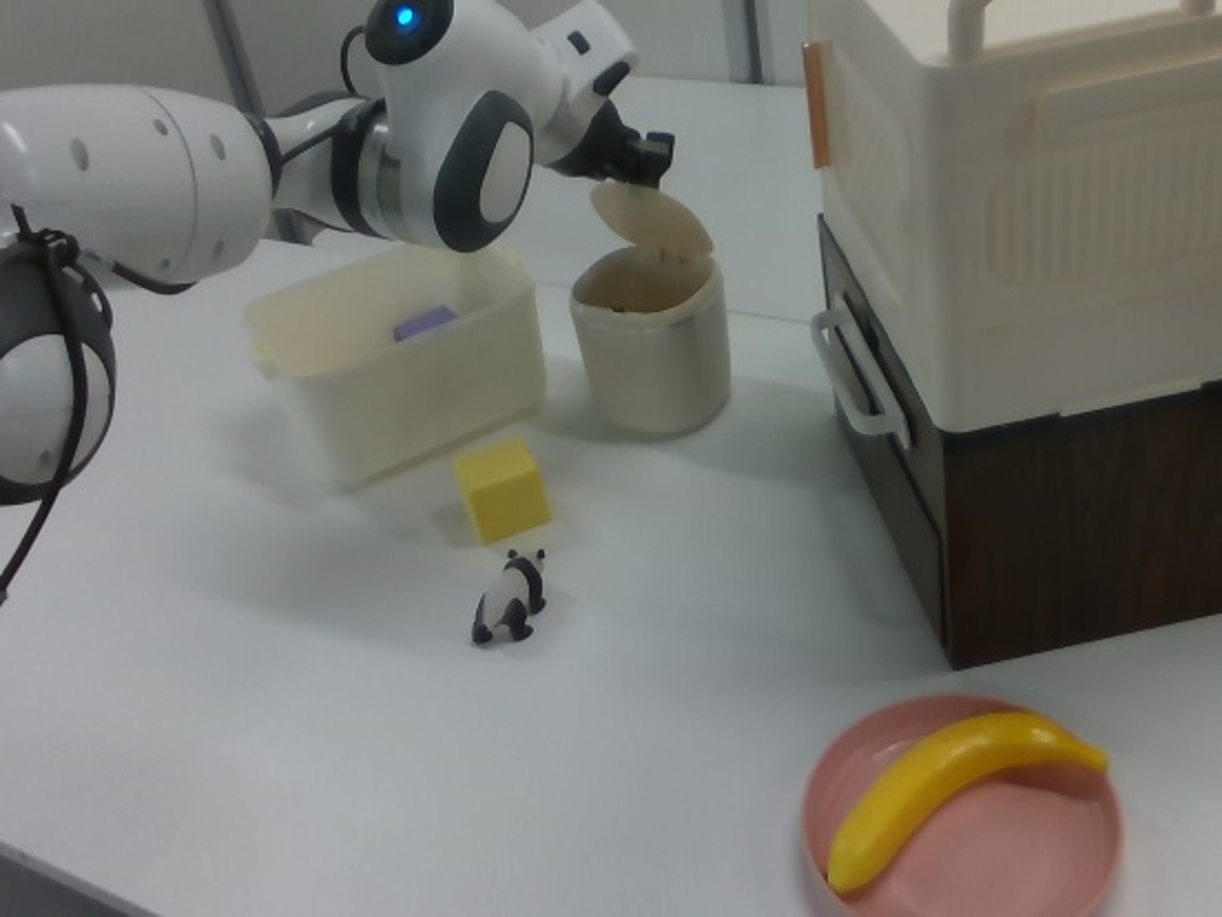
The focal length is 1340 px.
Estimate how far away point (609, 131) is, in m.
1.065
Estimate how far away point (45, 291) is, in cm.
60.1
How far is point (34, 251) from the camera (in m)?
0.612
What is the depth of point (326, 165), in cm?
93.7
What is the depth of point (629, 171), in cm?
113.9
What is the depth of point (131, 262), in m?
0.689
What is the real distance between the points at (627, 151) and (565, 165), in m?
0.059
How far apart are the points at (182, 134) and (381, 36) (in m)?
0.219
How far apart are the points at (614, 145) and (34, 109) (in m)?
0.498
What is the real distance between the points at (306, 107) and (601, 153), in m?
0.229
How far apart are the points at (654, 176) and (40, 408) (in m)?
0.646
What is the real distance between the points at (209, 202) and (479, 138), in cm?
23.8
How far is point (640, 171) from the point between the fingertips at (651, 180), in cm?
5.0
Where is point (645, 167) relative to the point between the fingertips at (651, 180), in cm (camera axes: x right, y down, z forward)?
-0.3, -0.3, -5.8
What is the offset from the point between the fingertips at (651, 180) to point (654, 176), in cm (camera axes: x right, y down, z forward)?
0.4, 0.5, -6.0
